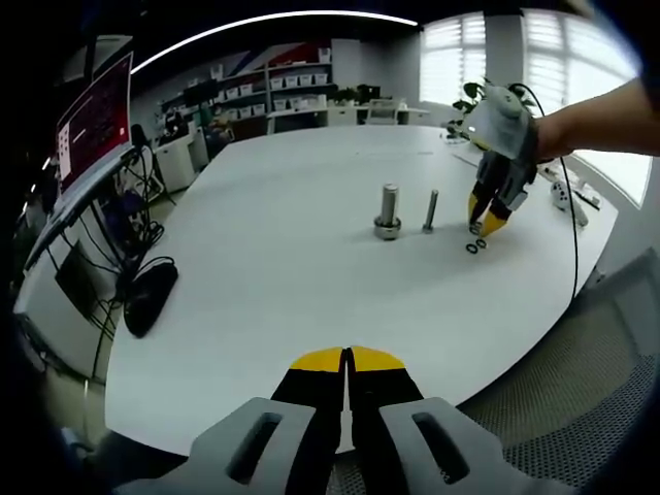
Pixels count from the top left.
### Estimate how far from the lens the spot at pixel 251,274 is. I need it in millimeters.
239 millimeters.

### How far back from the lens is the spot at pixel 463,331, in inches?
6.8 inches.

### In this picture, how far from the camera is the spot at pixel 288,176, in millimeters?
462 millimeters.

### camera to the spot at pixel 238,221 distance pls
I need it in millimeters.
331 millimeters.

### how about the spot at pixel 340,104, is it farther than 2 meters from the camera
Yep.

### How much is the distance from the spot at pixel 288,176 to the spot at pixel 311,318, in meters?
0.363 meters.

